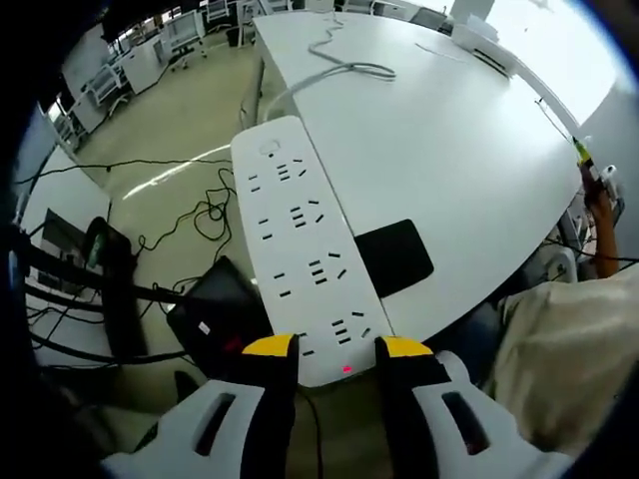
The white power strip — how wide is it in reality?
About 7.2cm.
